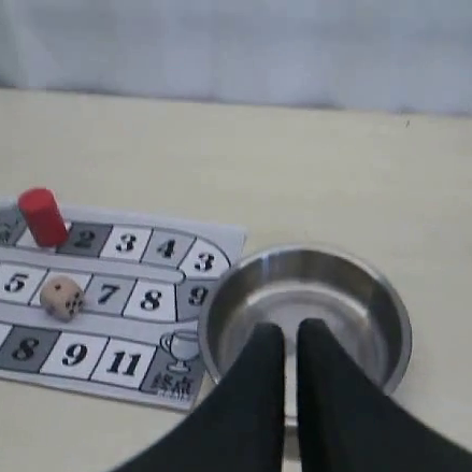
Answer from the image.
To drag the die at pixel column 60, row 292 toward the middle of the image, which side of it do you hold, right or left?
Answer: right
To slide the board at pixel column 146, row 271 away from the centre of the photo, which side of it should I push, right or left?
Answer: right
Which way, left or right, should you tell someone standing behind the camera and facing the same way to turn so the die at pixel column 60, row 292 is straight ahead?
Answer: left
